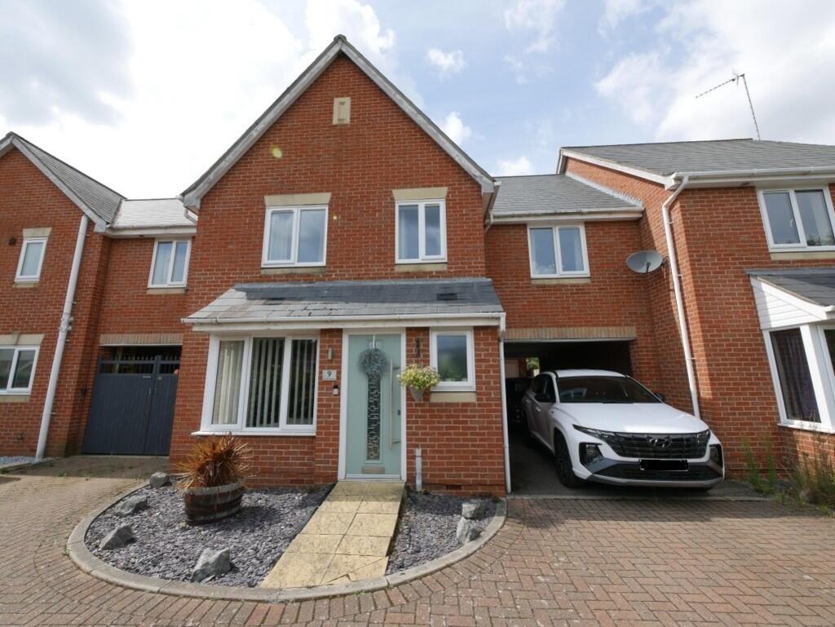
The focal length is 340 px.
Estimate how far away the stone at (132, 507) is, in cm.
402.4
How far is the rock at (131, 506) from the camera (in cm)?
402.4
